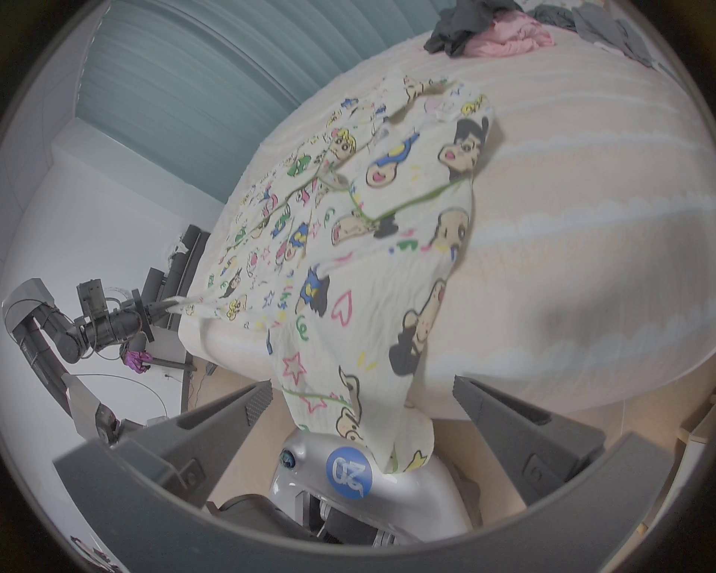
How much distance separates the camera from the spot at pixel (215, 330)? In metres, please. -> Roughly 0.312 metres.
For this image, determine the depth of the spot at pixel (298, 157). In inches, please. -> Estimated at 14.0 inches.
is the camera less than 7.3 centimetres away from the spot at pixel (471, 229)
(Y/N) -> N.
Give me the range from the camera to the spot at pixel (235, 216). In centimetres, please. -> Approximately 50.4 centimetres.
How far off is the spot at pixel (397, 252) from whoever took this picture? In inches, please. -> Approximately 4.3 inches.
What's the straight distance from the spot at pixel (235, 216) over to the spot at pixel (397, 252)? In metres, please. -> roughly 0.590 metres
